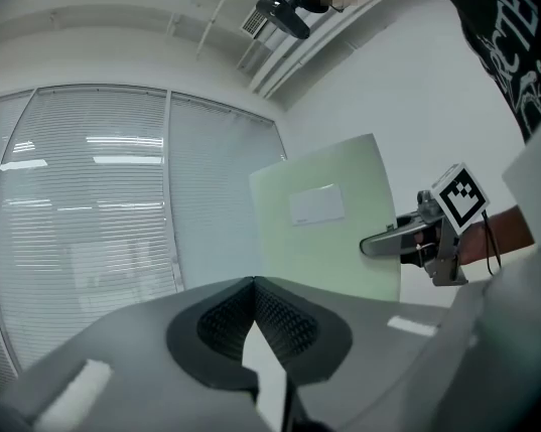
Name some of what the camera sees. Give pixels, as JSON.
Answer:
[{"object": "folder", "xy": [326, 221]}]

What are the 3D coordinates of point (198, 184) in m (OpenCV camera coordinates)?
(-0.421, -0.182, 0.825)

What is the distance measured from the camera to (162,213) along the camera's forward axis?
658mm

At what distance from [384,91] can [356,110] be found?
0.32 m

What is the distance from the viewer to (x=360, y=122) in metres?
1.12

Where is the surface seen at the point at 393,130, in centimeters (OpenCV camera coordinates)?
(99.9, -66.5, 93.5)

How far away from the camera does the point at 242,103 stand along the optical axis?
1.25 m

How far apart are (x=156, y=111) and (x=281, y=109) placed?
4.913ft

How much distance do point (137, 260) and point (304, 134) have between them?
69.77 inches

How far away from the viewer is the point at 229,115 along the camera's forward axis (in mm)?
1113

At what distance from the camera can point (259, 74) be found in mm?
1207

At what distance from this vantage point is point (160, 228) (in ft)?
2.10

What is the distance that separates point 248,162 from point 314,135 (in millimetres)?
832

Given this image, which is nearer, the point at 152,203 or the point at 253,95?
the point at 152,203

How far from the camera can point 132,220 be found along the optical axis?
555mm

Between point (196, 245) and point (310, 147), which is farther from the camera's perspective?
point (310, 147)

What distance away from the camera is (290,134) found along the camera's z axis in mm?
1638
